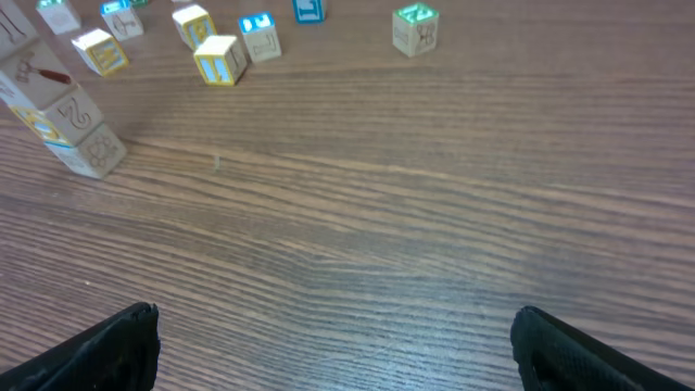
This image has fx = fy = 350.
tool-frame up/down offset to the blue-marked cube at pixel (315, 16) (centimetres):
up by 8.8
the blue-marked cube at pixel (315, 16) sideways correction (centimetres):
left by 3.2
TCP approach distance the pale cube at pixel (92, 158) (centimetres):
15.7
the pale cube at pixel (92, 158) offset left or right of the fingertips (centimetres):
left by 17.5
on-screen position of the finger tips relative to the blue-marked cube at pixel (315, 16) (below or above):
below
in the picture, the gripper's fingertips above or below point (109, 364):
above
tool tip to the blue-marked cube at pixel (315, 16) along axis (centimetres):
33.5
